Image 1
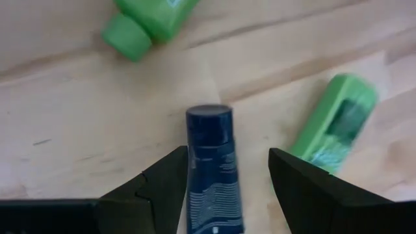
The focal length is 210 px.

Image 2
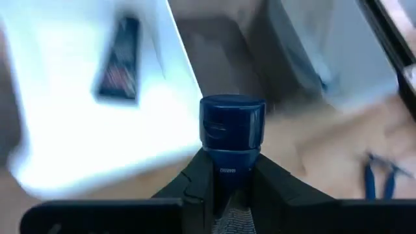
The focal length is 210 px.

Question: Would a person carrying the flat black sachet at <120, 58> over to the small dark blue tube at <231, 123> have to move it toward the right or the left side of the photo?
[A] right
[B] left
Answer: [A] right

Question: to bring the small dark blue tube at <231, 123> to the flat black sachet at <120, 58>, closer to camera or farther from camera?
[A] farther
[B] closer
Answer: [A] farther

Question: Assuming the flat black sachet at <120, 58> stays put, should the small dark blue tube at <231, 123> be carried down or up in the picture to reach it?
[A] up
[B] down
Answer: [A] up

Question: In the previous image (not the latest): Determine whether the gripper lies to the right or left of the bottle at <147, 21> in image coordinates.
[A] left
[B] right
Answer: [B] right

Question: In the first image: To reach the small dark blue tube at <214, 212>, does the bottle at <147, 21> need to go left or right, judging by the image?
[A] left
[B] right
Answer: [B] right

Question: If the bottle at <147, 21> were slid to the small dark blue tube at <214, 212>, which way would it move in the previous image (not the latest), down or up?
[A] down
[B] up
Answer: [A] down

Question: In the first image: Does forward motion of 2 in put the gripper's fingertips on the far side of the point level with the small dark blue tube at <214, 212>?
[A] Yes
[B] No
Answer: [A] Yes

